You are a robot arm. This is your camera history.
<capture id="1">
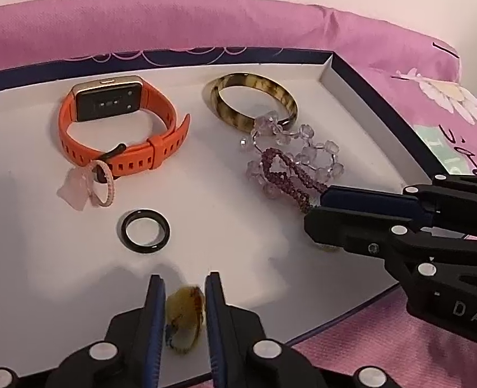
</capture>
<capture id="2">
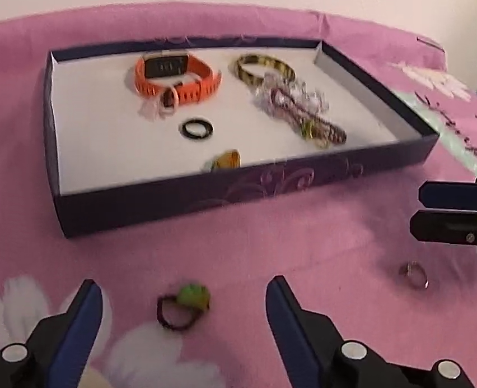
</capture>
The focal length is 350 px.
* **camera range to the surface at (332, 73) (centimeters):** 36
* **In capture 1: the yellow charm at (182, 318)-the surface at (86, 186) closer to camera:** yellow charm at (182, 318)
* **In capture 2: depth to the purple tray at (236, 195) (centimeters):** 19
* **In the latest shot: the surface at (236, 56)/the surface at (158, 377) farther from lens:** surface at (236, 56)
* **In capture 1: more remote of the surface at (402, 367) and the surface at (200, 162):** surface at (200, 162)
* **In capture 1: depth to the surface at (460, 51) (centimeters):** 53
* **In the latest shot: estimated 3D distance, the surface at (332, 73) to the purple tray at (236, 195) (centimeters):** 24
